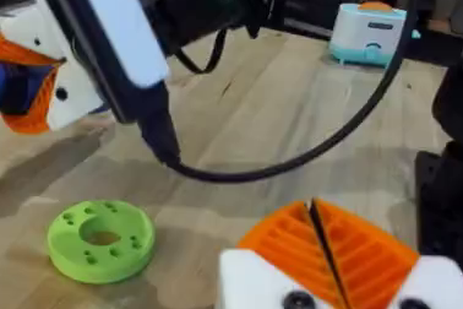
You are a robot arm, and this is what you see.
For the lime-green disc at (101, 233), the width is 8.4 centimetres.
Relative to the camera, the lime-green disc at (101, 233) sits at a depth of 39.4 centimetres.
